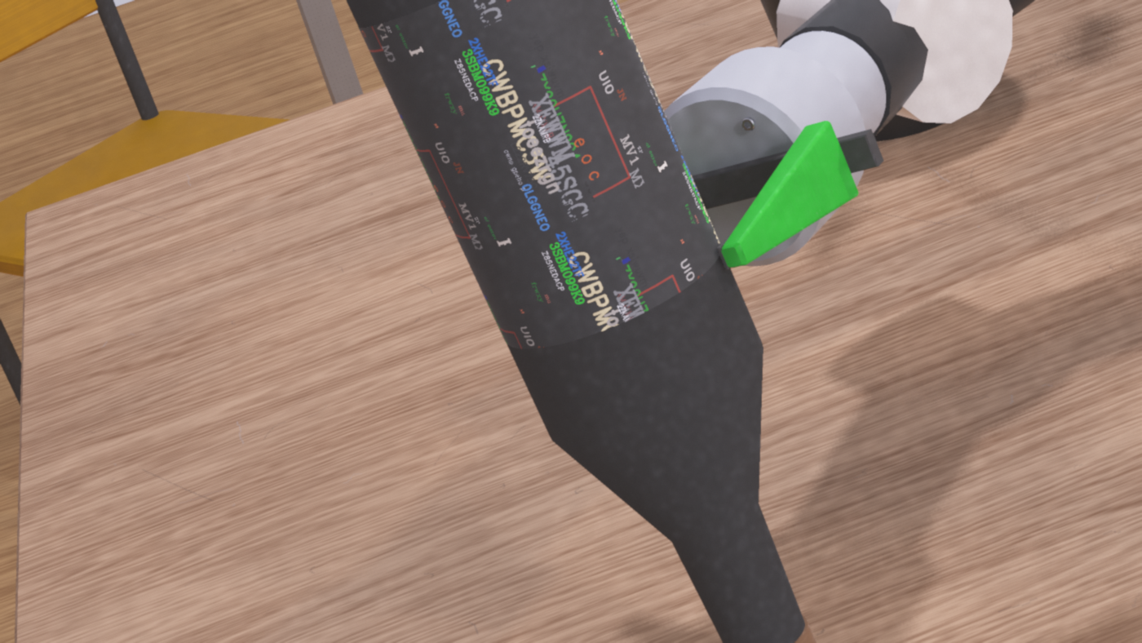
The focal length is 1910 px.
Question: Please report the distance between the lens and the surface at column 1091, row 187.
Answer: 36.3 inches

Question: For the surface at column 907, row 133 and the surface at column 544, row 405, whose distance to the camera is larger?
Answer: the surface at column 907, row 133

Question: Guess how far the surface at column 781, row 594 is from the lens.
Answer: 25.0 inches

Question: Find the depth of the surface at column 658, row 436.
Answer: 23.2 inches

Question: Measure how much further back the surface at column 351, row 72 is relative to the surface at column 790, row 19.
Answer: 106.6 inches

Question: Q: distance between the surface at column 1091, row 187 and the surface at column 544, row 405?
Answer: 16.5 inches

